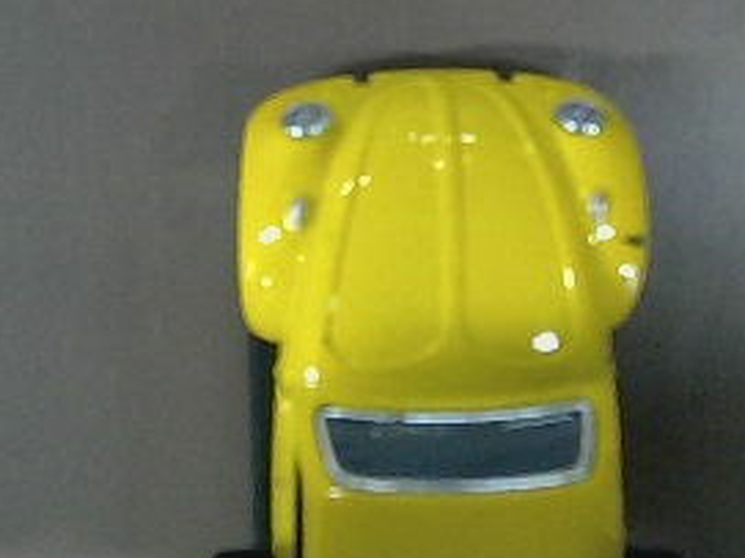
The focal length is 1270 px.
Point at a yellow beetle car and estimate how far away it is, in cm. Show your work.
Pixel: (446, 221)
Opposite edges: (270, 441), (619, 441)
Size in pixels = 619 - 270 = 349 px
Physical size ≈ 3.9 cm
Depth = focal length × physical size / size in pixels = 1270 × 3.9 / 349 = 14.2 cm
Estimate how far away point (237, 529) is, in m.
0.177
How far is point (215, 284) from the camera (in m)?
0.172
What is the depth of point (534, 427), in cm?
13.7
